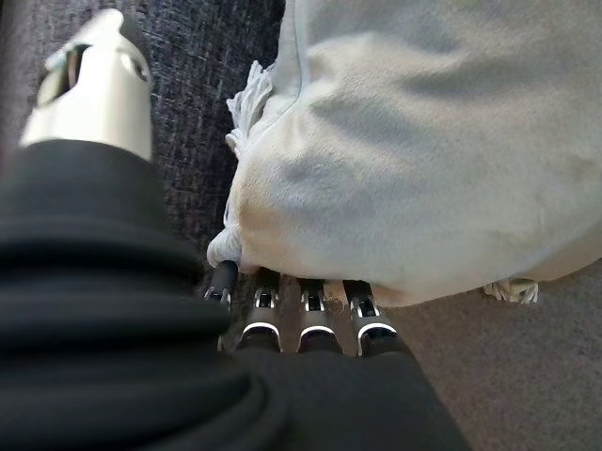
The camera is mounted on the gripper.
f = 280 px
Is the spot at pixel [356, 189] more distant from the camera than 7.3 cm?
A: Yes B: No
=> A
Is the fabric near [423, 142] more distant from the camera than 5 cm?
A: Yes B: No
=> A
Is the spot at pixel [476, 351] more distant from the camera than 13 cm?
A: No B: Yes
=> B
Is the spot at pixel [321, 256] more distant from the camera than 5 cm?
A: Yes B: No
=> A
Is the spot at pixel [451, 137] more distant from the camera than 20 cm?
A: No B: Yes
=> A
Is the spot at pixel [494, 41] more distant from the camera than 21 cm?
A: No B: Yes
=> A
